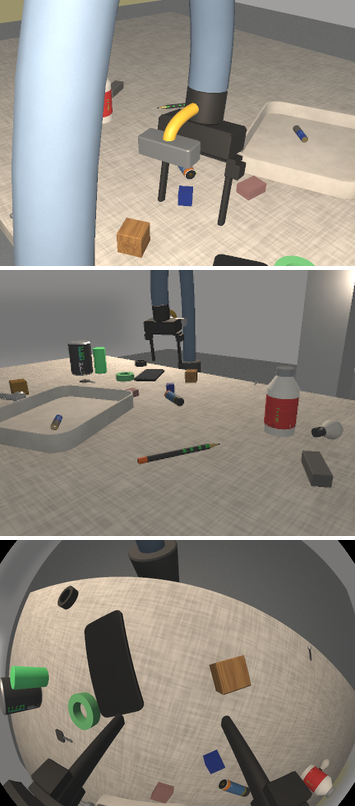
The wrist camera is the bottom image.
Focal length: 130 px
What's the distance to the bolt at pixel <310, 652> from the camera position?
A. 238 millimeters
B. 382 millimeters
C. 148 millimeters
C
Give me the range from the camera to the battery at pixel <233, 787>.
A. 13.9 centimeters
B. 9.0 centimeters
A
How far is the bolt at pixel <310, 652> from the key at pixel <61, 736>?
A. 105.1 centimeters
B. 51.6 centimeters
B
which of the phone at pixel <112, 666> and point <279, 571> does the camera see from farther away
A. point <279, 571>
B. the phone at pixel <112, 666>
A
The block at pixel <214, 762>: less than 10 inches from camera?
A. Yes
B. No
A
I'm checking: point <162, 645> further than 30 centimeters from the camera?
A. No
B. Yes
A
